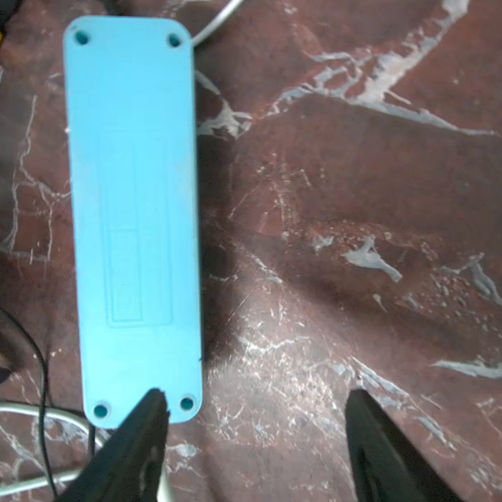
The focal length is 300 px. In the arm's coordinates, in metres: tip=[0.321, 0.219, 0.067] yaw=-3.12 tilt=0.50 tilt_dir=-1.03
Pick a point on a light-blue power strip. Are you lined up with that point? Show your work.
Light-blue power strip: pixel (128, 57)
Going straight down, the gripper lands at: (286, 336)
Error right in the image ≈ -0.062 m
Error up in the image ≈ 0.116 m
Image right, in the arm's axes = (cos(yaw), sin(yaw)) = (cos(-3.12), sin(-3.12)) = (-1.000, -0.022)
Image up, in the arm's axes = (-sin(yaw), cos(yaw)) = (0.022, -1.000)
Move = error right × image right + error up × image up = -0.062 × (-1.000, -0.022) + 0.116 × (0.022, -1.000) = (0.065, -0.115) m
Goal = tip + move = (0.321, 0.219) + (0.065, -0.115) = (0.386, 0.104) m
Distance to move = √(0.065² + (-0.115)²) = 0.132 m
Lined up (within 0.02 m)? 0.132 ≥ 0.02, so no
